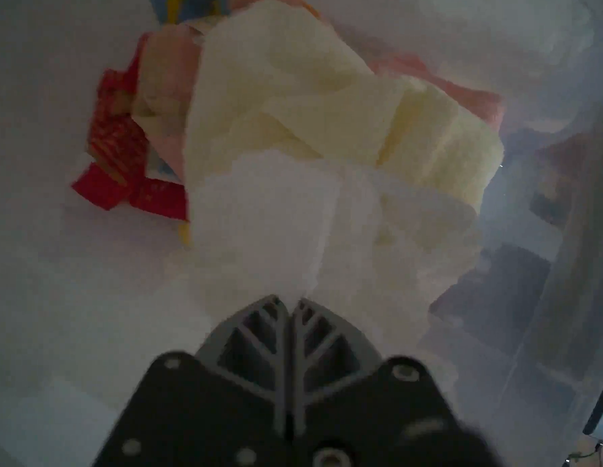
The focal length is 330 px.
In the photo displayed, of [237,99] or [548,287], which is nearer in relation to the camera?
[237,99]

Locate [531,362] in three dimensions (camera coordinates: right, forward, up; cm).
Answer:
(24.7, 33.0, -14.1)

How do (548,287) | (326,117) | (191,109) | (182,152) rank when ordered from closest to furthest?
(326,117) → (191,109) → (182,152) → (548,287)

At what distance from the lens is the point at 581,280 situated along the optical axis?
0.33 m

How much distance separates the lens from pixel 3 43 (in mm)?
333

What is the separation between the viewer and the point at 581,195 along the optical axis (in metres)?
0.33

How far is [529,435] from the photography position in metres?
0.33

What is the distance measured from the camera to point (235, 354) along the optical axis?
96 mm

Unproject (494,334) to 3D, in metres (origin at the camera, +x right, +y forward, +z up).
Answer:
(0.200, 0.330, -0.107)

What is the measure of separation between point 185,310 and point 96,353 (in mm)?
120

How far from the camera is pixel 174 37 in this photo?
0.837ft

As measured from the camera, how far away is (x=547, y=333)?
1.081 feet

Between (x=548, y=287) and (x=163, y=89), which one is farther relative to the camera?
(x=548, y=287)

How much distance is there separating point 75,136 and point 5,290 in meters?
0.21

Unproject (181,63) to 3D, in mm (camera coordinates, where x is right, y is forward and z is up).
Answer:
(-101, 256, 143)

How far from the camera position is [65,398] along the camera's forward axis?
0.34m

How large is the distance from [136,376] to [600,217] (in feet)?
1.77

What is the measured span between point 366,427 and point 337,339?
1.37 inches

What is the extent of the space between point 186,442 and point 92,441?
0.41 metres

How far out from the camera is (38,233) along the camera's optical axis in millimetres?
344

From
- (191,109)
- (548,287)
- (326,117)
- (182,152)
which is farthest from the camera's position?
(548,287)

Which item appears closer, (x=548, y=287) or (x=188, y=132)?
(x=188, y=132)

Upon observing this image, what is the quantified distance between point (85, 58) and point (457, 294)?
51.0 centimetres
